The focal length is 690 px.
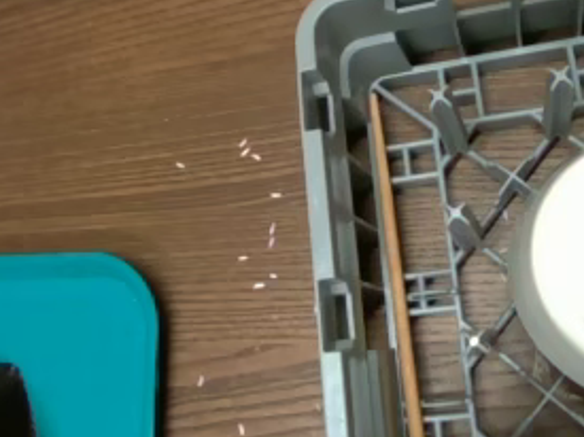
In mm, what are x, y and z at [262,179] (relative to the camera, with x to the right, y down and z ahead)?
(-17, -25, 422)

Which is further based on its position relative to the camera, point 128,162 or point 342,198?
point 128,162

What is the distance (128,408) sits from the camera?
1.385 ft

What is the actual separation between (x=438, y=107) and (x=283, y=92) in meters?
0.131

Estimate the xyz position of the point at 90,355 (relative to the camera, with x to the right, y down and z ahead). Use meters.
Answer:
(-0.120, 0.081, 0.436)

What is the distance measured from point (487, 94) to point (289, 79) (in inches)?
4.88

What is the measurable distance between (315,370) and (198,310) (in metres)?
0.080

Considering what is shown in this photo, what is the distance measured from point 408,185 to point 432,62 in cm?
7.1

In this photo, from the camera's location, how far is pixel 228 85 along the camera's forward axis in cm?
44.2

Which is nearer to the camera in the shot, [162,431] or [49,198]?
[162,431]

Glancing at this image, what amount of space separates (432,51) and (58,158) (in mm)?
261

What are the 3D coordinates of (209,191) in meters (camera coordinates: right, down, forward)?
(-0.050, -0.017, 0.433)

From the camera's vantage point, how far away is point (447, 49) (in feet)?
1.205

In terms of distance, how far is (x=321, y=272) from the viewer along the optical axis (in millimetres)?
293

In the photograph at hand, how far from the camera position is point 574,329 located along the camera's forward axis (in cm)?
26.3

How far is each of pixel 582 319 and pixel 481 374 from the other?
4.10 inches

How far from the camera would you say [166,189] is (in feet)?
1.455

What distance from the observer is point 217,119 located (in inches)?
17.33

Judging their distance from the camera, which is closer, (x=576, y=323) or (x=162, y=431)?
(x=576, y=323)

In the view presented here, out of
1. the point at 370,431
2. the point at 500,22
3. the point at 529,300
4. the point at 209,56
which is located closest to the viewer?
the point at 529,300

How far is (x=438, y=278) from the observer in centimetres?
37.3

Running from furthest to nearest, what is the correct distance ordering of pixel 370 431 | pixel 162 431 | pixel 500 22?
pixel 162 431 → pixel 500 22 → pixel 370 431

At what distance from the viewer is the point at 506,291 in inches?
14.20
